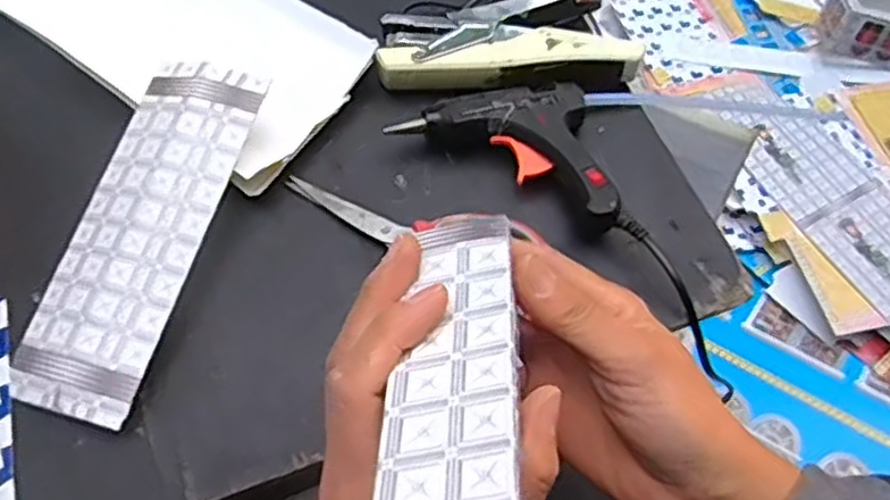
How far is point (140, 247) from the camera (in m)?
0.442
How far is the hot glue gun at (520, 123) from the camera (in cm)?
48.6
